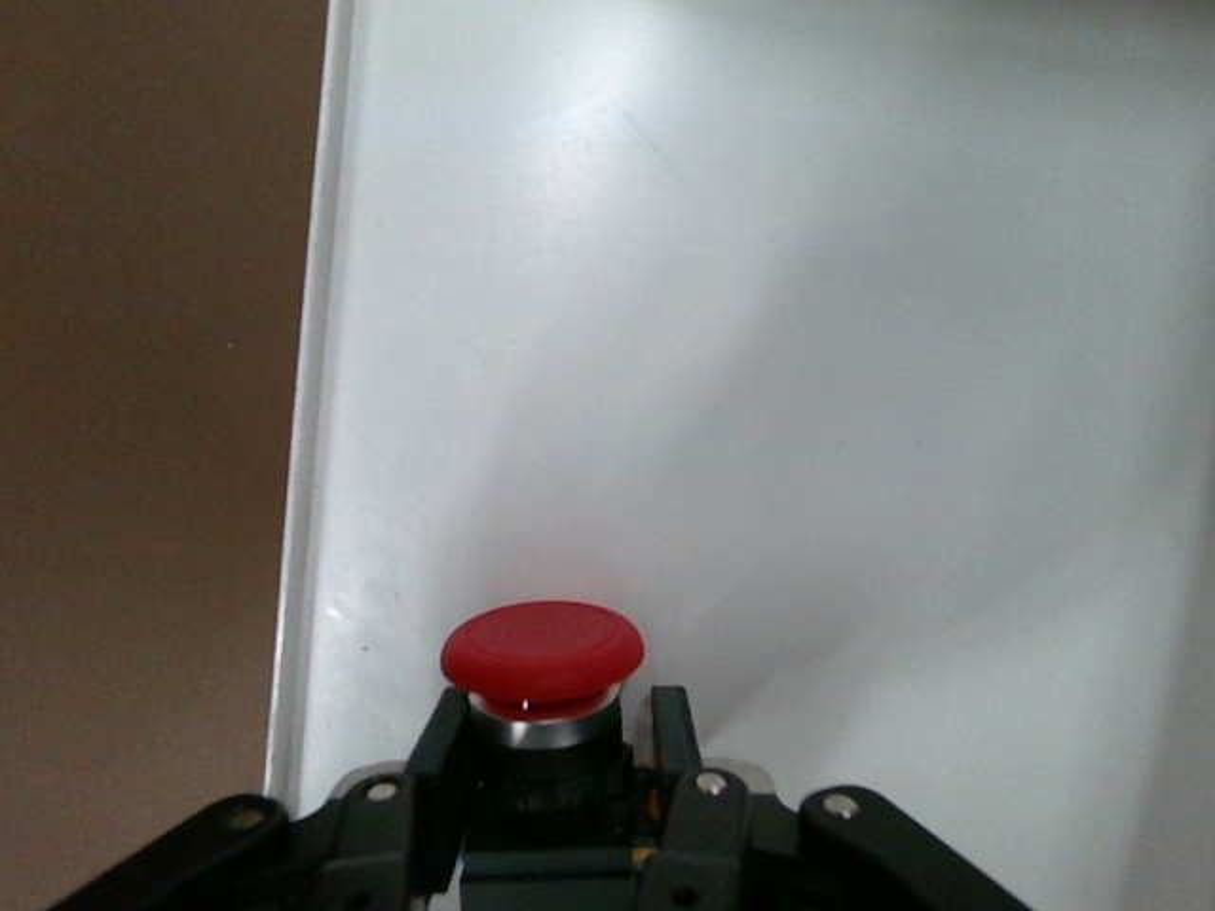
Determine whether the red-capped button is narrower than 2cm. (yes/no) no
